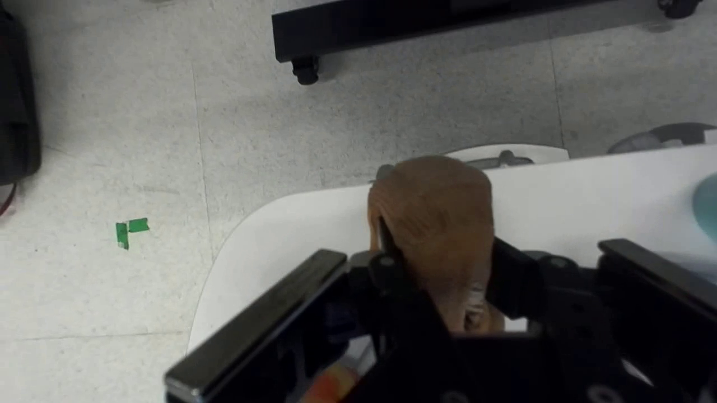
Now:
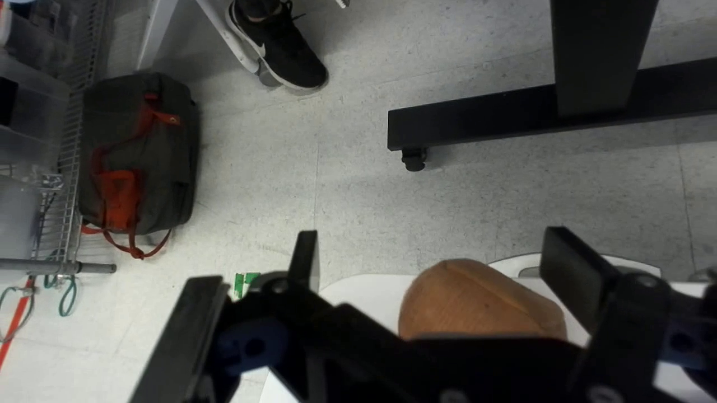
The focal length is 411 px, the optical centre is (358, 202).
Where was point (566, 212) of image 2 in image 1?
[458, 114]
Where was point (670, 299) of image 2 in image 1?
on the gripper
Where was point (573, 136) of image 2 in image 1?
[460, 37]
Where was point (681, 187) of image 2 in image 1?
[553, 80]
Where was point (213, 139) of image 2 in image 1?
[50, 65]
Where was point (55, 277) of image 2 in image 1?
out of view
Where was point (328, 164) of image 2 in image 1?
[207, 85]
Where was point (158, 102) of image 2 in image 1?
out of view
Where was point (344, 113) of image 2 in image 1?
[217, 24]
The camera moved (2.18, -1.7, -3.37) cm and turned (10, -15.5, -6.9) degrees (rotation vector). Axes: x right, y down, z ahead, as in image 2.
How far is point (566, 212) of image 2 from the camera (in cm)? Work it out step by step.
In image 1: (458, 114)
Lens distortion: small
With the camera's turn undone = (458, 114) rotated by (-10, 15.5, 6.9) degrees = (591, 202)
Parallax in x = 591 - 566 = 25 px
Pixels from centre = 591 - 358 = 233 px
Depth = (focal length * move right - pixels from centre * move ahead) / parallax = (411 * 2.18 - 233 * (-3.37)) / 25 = (895.98 - (-785.21)) / 25 = 1681.19 / 25 = 67.2 cm
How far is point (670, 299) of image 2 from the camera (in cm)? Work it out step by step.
In image 1: it moves with the camera, so can't triangulate
Estimated depth: about 11.0 cm
